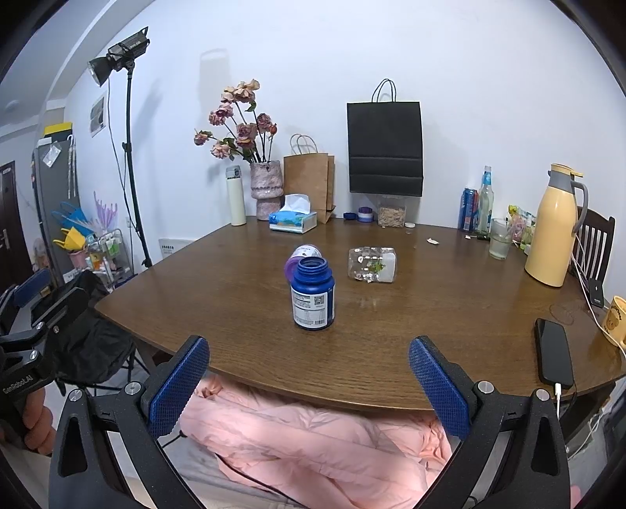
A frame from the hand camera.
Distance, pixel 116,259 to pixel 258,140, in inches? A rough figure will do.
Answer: ~63 in
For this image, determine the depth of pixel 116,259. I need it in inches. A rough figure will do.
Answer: ~59 in
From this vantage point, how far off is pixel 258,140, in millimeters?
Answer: ~814 mm
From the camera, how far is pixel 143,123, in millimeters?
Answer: ~1032 mm
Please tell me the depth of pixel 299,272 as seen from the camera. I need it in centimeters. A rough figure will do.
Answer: ~33 cm
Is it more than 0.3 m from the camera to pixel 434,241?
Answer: yep
